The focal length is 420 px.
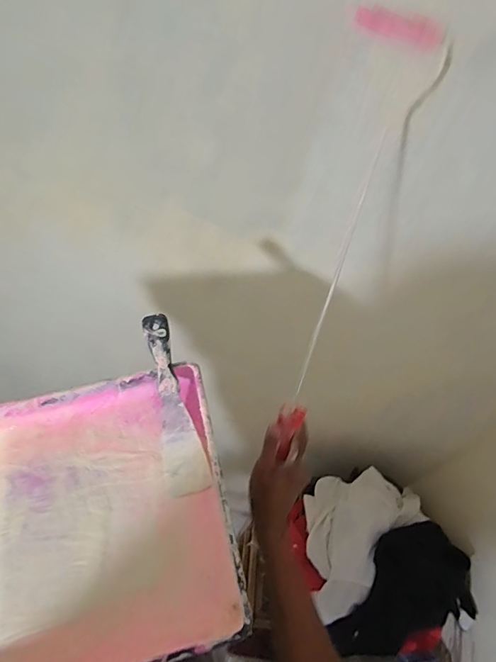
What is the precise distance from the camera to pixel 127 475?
1.544 ft

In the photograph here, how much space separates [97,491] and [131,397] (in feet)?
0.360

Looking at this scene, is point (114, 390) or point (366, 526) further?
point (366, 526)

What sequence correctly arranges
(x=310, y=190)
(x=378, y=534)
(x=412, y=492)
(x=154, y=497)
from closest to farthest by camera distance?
(x=154, y=497) → (x=310, y=190) → (x=378, y=534) → (x=412, y=492)

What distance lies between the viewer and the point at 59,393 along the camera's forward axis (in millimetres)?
485

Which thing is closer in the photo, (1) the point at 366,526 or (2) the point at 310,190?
(2) the point at 310,190

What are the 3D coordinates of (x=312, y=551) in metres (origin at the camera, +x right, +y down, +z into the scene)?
(0.165, 0.567, 1.082)

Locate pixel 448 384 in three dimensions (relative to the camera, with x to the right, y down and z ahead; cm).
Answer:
(49.3, 13.2, 103.4)

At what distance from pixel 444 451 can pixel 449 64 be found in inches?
37.07

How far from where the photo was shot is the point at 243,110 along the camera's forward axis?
58.5 cm

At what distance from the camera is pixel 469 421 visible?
3.342 feet

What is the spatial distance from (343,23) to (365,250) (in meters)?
0.325

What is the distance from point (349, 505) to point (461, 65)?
96.3cm

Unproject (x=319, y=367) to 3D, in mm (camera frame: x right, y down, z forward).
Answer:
(207, 105, 1207)

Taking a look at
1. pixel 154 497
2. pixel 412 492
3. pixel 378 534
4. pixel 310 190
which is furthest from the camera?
pixel 412 492

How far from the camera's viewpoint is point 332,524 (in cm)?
107.7

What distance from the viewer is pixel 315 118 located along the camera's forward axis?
56.1 cm

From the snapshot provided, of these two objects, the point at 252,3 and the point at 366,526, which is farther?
the point at 366,526

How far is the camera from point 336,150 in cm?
59.2

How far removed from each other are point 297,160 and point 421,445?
0.888m

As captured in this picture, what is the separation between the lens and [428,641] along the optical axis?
40.25 inches

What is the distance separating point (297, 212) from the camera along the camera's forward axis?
2.225ft

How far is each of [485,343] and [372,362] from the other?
10.87 inches
